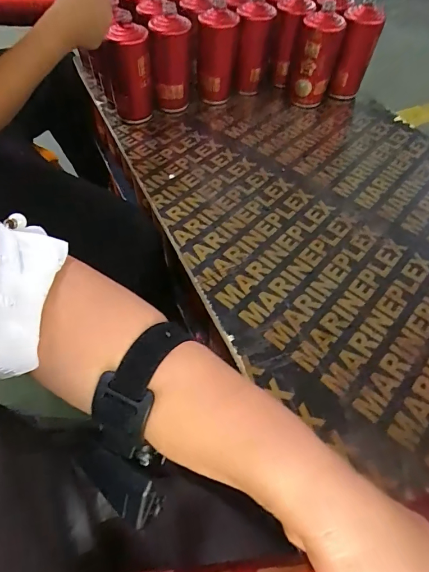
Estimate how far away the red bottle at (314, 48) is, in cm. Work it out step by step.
Endpoints: (330, 0), (303, 108)
Physical size ≈ 23.5 cm
Size in the image = √((330 − 303)² + (108 − 0)²) = 111 px
Focal length ≈ 370 px
Depth = focal length × physical size ÷ size in the image = 370 × 23.5 ÷ 111 = 78.3 cm
